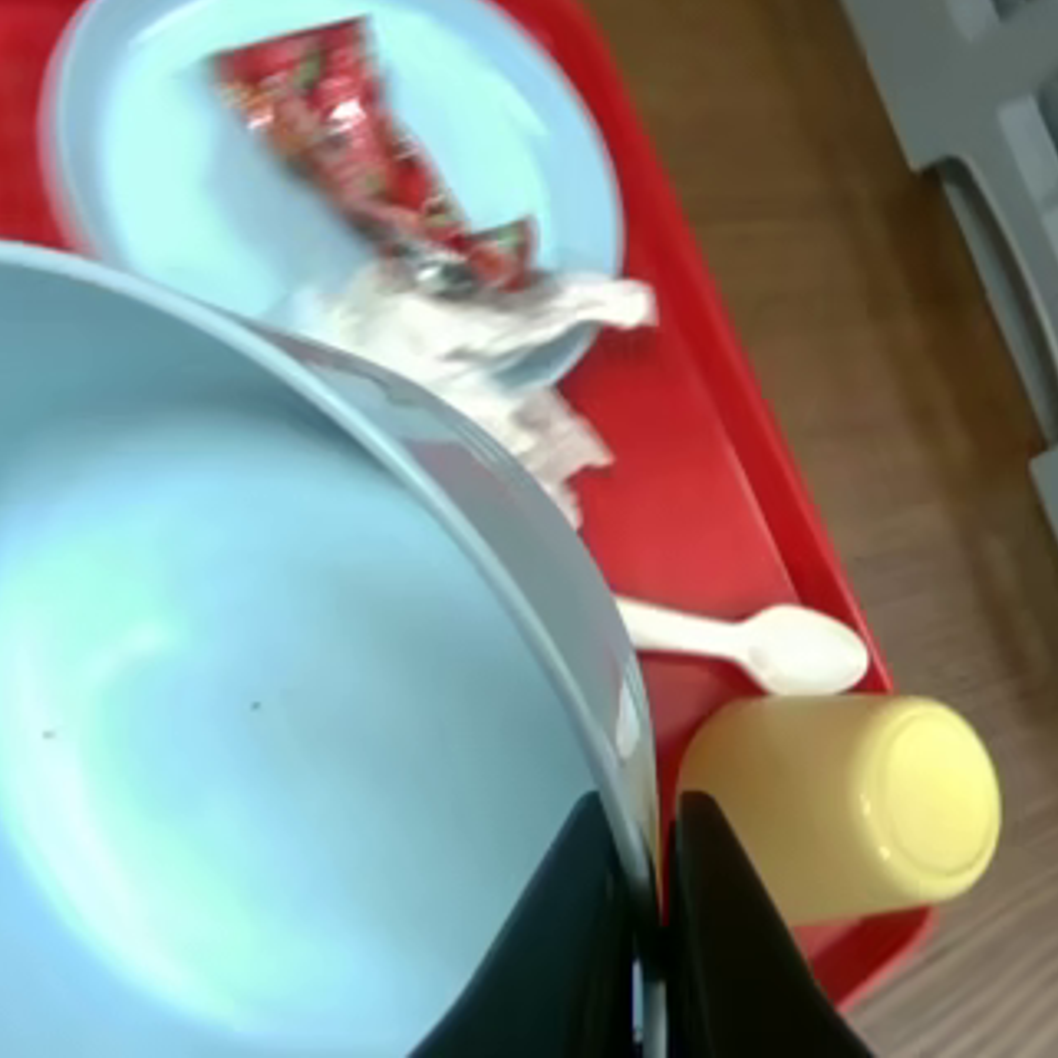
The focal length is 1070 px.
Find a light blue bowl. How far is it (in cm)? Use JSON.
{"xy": [117, 677], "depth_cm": 14.2}
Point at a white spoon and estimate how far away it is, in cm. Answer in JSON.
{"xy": [799, 650], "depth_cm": 38.2}
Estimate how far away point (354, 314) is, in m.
0.322
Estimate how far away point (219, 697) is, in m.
0.142
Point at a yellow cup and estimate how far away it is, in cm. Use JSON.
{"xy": [848, 779], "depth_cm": 29.5}
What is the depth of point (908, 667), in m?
0.424
